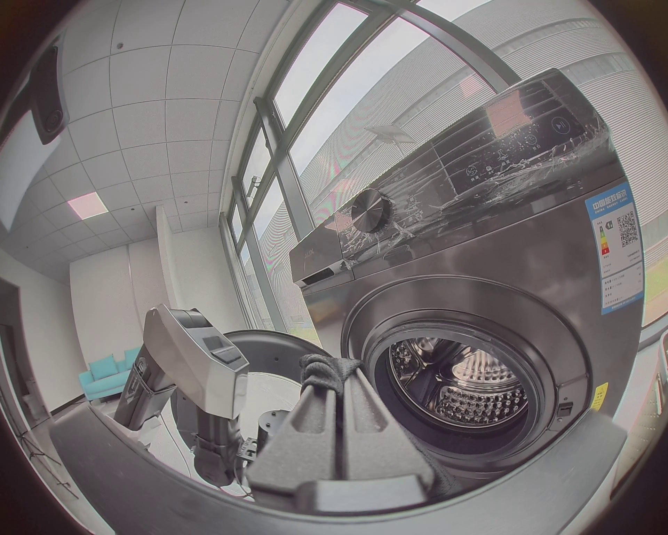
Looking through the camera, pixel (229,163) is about 2.4 m away.
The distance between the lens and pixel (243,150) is 2.3 m.
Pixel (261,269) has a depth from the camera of 2.6 m.
